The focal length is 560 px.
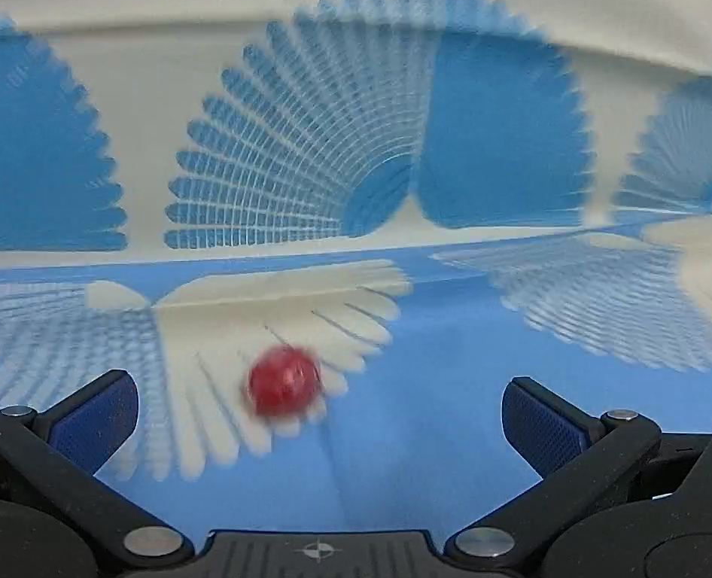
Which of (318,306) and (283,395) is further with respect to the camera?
(318,306)

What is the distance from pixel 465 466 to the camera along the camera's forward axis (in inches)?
8.37

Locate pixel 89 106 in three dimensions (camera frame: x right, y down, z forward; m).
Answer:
(-0.135, -0.092, 0.253)

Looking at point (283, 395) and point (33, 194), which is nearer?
point (283, 395)

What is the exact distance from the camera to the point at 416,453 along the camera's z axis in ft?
0.716

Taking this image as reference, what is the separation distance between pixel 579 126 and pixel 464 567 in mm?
326

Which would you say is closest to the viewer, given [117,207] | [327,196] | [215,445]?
[215,445]

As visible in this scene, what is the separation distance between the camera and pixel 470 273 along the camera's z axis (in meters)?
0.313

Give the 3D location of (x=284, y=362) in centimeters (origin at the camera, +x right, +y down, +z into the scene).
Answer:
(-3.0, 3.1, 23.3)

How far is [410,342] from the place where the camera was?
270mm

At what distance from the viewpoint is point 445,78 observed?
29.3cm

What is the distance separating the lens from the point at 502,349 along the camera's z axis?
26.8 centimetres

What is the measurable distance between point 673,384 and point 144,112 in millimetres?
301

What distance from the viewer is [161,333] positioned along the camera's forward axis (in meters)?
0.264

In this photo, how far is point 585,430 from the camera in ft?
0.315

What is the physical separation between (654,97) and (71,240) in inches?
14.87

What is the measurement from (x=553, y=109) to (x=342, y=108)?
13.2cm

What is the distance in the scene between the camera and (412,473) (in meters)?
0.210

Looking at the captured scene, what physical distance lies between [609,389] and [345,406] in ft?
0.408

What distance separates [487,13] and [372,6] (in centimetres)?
6.8

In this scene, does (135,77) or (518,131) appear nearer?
(135,77)

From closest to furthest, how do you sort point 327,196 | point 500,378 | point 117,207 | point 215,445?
point 215,445, point 500,378, point 117,207, point 327,196

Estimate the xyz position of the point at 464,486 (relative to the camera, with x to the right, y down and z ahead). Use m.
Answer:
(0.042, 0.076, 0.205)
